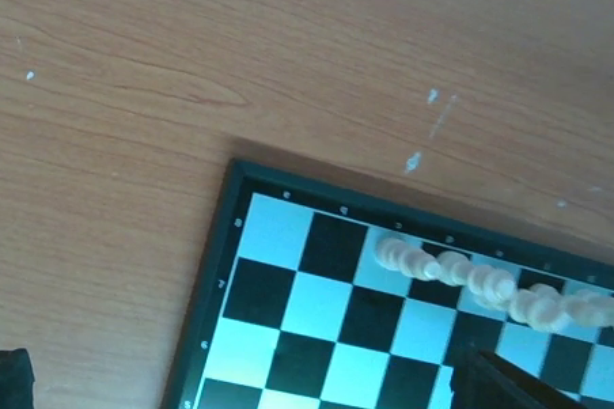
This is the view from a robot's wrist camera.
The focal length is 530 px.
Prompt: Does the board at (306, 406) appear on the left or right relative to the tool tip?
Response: Should be right.

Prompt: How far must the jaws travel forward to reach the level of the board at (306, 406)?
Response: It's 13.3 cm.

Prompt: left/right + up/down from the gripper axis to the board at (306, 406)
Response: The gripper should go 3.3 cm to the right and 14.7 cm down.

